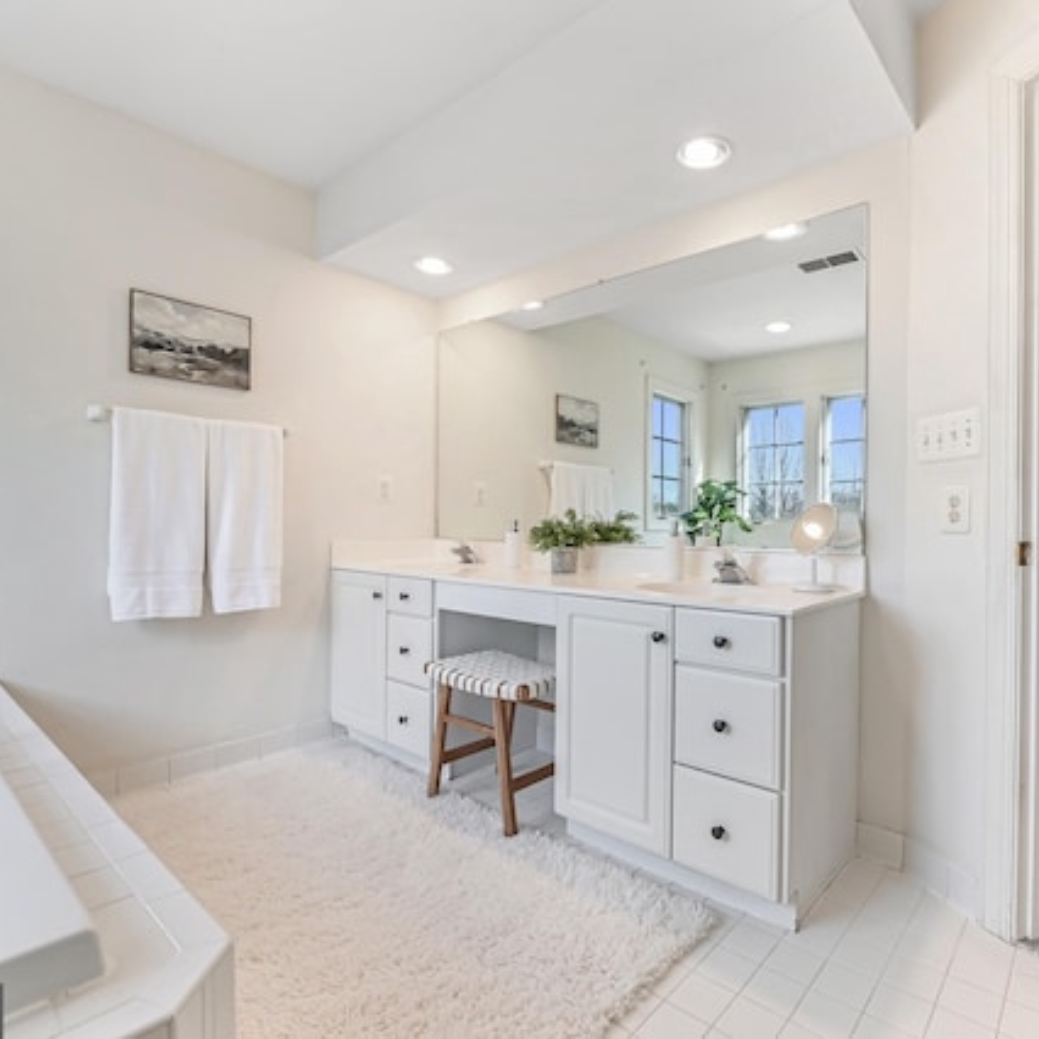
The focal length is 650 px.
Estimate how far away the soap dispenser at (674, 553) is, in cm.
232.0
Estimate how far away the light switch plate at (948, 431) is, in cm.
169.1
